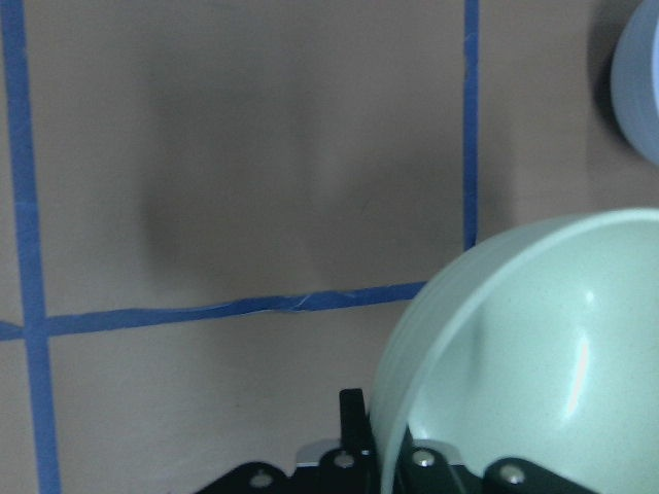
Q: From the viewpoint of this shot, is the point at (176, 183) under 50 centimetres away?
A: Yes
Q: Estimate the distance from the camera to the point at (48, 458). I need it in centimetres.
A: 24.1
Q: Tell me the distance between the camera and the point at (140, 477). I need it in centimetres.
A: 25.5
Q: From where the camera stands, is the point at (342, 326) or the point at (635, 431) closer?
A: point at (635, 431)
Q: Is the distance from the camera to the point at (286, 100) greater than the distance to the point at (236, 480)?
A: Yes
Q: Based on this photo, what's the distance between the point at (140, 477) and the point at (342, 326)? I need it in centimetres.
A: 13.5
